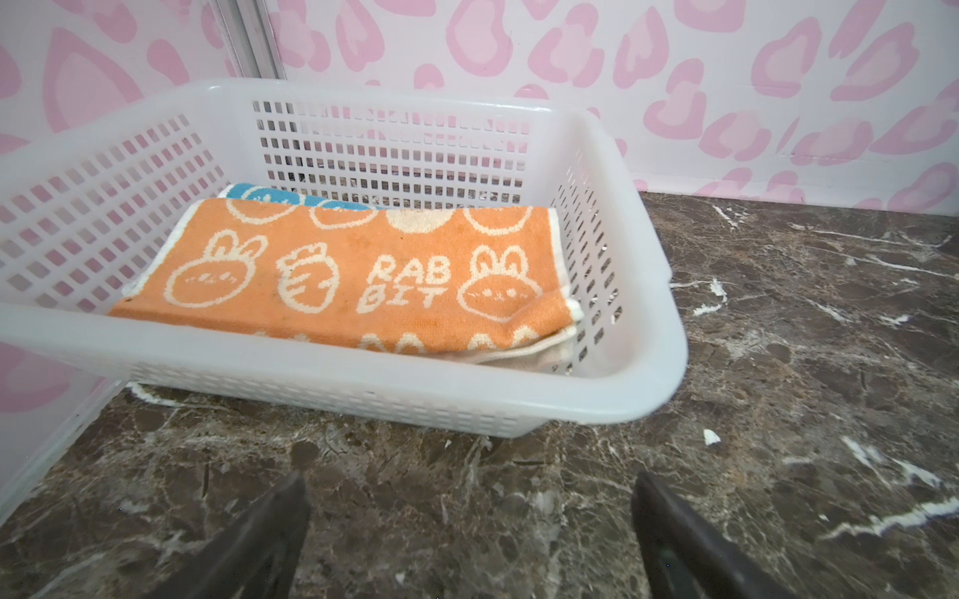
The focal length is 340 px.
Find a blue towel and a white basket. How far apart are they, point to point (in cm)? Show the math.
Blue towel: pixel (241, 190), depth ≈ 27.4 cm
White basket: pixel (101, 188), depth ≈ 22.3 cm
Gap across the image ≈ 6.1 cm
Depth gap = 27.4 - 22.3 = 5.1 cm
Distance = √(gap across the image² + depth gap²) = √(6.1² + 5.1²) = 8.0 cm
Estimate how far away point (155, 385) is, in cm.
20.8
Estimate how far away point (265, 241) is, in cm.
22.9
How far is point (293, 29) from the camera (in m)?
0.366
